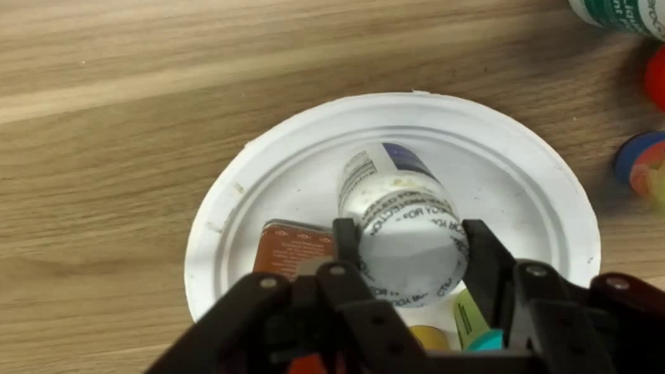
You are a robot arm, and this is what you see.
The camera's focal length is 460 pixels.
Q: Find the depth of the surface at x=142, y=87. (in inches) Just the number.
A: 8.6
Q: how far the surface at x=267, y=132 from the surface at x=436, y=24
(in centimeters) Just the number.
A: 9.0
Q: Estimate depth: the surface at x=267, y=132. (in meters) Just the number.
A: 0.209
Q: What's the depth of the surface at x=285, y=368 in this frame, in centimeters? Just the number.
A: 12.0
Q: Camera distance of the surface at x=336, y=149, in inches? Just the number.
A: 8.8
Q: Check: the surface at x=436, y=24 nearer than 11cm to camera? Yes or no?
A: No.
